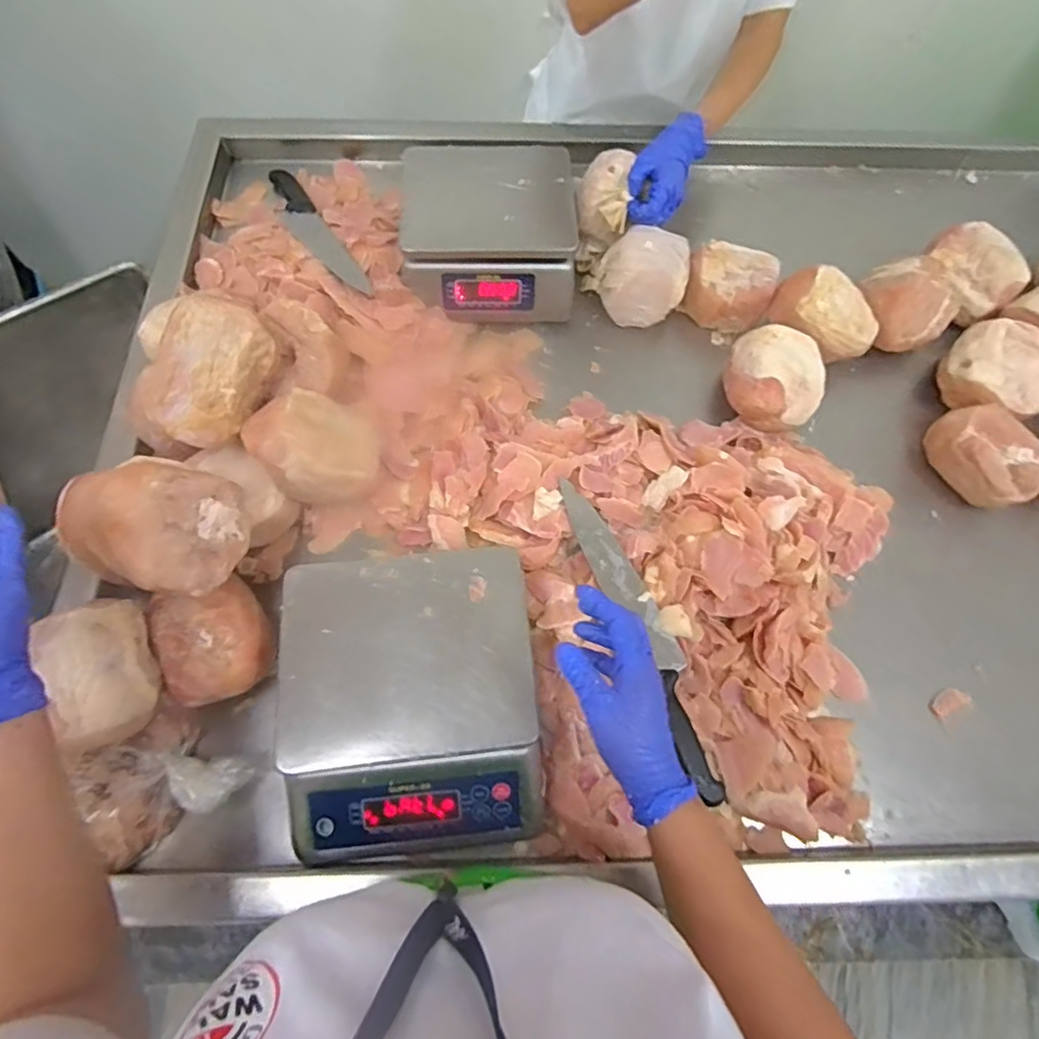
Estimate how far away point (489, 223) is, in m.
0.768
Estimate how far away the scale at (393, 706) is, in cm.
57.1
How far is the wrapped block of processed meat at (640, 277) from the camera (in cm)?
82.3
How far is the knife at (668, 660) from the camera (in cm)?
65.2
